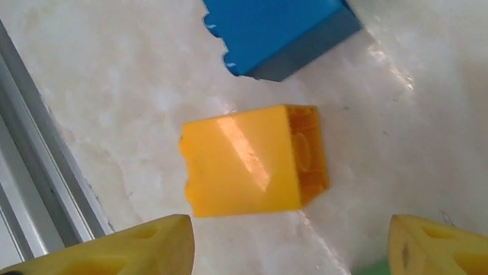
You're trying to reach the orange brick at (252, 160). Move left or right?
left
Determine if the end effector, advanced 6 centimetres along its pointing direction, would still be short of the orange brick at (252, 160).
no
